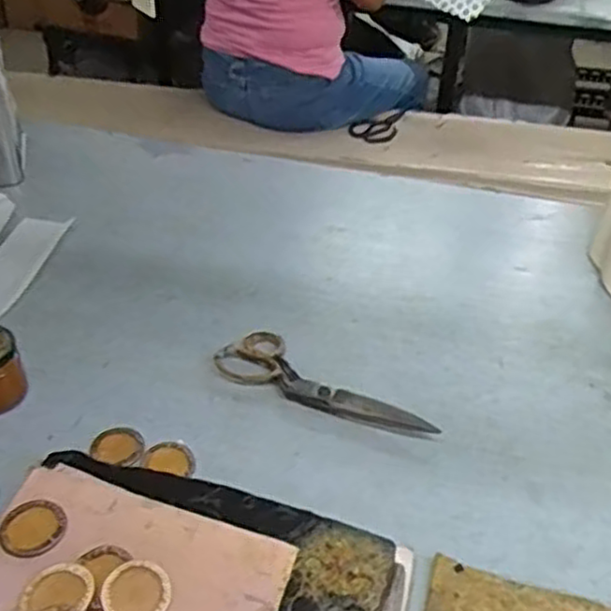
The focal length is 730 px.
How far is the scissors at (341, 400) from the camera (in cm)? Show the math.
Edges: (215, 353), (440, 430)
Actual size across the line of sight ≈ 23.3 cm
Size in pixels = √((440 − 215)² + (430 − 353)²) = 238 px
Distance = focal length × actual size / size in pixels = 730 × 23.3 / 238 = 71.5 cm
